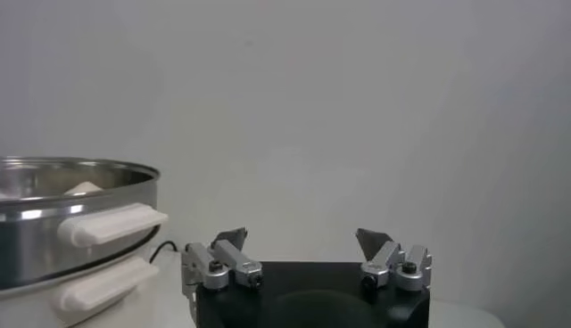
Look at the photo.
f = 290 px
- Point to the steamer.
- (72, 215)
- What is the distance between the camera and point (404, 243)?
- Approximately 54.9 cm
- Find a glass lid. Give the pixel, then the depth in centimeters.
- No glass lid visible
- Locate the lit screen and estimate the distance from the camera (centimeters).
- No lit screen in view
